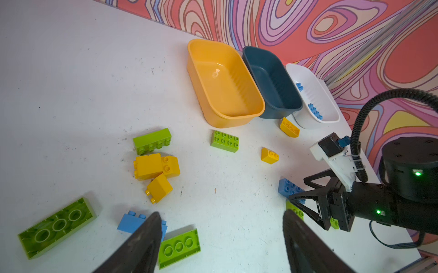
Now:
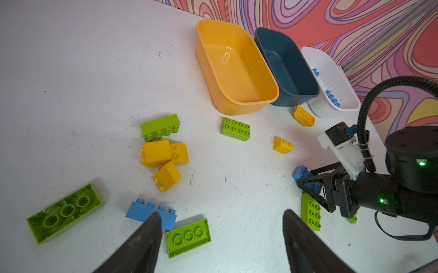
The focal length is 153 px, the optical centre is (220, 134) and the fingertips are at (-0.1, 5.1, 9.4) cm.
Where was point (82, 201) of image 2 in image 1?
[74, 215]
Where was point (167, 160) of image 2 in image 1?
[158, 173]
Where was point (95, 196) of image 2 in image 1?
[87, 209]
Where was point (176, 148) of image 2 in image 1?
[167, 161]
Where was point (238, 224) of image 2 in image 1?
[227, 233]
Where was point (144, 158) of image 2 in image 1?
[136, 171]
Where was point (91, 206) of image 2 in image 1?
[82, 220]
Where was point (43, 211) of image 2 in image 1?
[34, 227]
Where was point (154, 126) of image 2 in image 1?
[147, 140]
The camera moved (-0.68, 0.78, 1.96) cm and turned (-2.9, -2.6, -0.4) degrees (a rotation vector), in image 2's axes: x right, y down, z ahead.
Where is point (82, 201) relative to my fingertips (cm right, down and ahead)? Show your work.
In image 1: (74, 215)
Lens distortion: small
Corrected for the turn = (74, 215) rotated by (2.9, 2.6, 0.4) degrees = (89, 201)
Shift in x = 89 - 82 = 7 px, too small to triangulate
Estimated depth ≈ 20.4 cm
Right of the camera ≈ -18.4 cm
Down from the camera ≈ 8.4 cm
Offset = (right, down, depth) - fingertips = (-18.4, 8.4, 20.4) - (-0.1, 5.1, 9.4) = (-18.3, 3.3, 11.0) cm
If I closed now, would that point be between the fingertips? no
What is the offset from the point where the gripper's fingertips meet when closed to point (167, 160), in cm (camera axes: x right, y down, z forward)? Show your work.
In image 1: (158, 173)
Lens distortion: small
Corrected for the turn = (158, 173) rotated by (2.9, 2.6, 0.4) degrees = (166, 164)
Shift in y = 164 - 160 = 4 px, too small to triangulate
Estimated depth ≈ 25.3 cm
Right of the camera = (x - centre x) · depth / focal length = (167 - 220) · 25.3 / 153 = -8.8 cm
Down from the camera = (y - centre y) · depth / focal length = (160 - 134) · 25.3 / 153 = 4.3 cm
Offset = (right, down, depth) - fingertips = (-8.8, 4.3, 25.3) - (-0.1, 5.1, 9.4) = (-8.7, -0.8, 15.9) cm
If I closed now, would that point be between the fingertips? no
